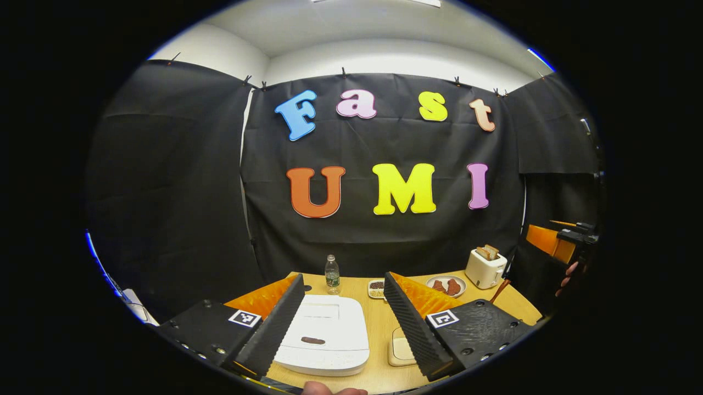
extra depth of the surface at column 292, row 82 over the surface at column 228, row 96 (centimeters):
19.8
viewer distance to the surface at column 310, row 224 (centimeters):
90.6
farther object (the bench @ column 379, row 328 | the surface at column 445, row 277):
surface at column 445, row 277
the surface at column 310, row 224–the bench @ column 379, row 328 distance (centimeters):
66.4
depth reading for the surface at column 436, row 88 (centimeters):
77.3
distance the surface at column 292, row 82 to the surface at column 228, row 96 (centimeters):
43.6
